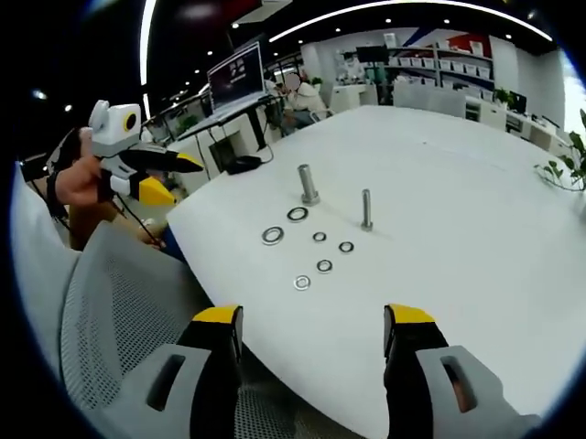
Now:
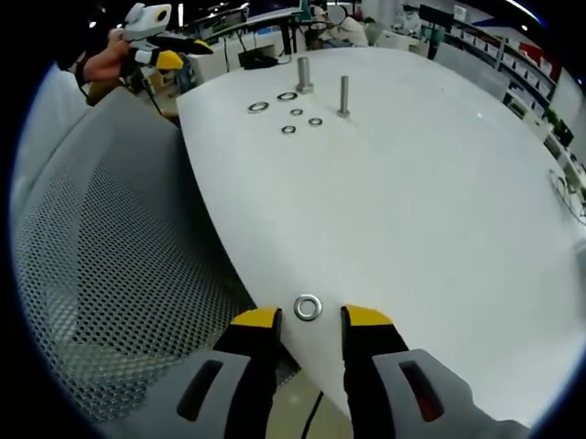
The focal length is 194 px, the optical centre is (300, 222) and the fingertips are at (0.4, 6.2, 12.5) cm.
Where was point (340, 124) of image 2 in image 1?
[371, 242]
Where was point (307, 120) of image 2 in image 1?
[336, 246]
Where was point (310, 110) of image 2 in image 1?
[331, 229]
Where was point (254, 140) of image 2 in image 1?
[291, 287]
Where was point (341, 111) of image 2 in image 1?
[365, 224]
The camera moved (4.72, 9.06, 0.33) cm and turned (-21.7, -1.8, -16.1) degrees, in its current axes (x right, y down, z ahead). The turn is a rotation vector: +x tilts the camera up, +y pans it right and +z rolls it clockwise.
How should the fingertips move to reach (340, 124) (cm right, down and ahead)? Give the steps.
In image 1: (371, 242)
Lens distortion: too large to triangulate
Estimated depth ≈ 22.6 cm
Right of the camera ≈ 5.2 cm
Down from the camera ≈ -12.8 cm
From the fingertips = (right, down, depth) − fingertips = (5.2, -12.8, 22.6) − (0.4, 6.2, 12.5) = (4.8, -19.0, 10.1) cm
Between the fingers? no
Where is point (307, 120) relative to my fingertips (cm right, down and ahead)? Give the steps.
In image 1: (336, 246)
Lens distortion: too large to triangulate
Estimated depth ≈ 23.7 cm
Right of the camera ≈ 1.0 cm
Down from the camera ≈ -13.9 cm
From the fingertips = (right, down, depth) − fingertips = (1.0, -13.9, 23.7) − (0.4, 6.2, 12.5) = (0.6, -20.1, 11.2) cm
Between the fingers? no
